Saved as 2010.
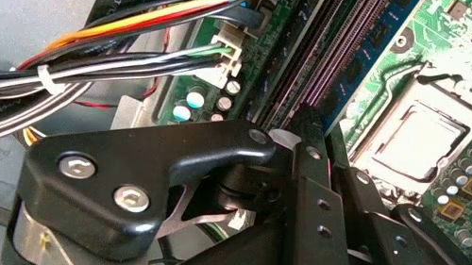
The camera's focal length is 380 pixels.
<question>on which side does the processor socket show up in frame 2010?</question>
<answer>right</answer>
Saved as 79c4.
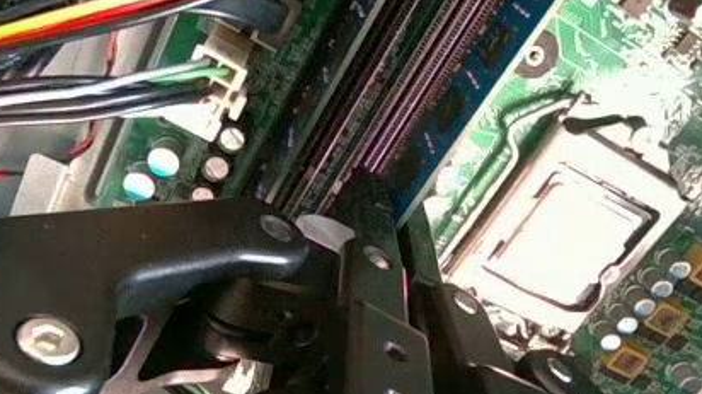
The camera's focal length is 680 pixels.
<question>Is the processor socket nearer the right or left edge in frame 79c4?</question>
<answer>right</answer>
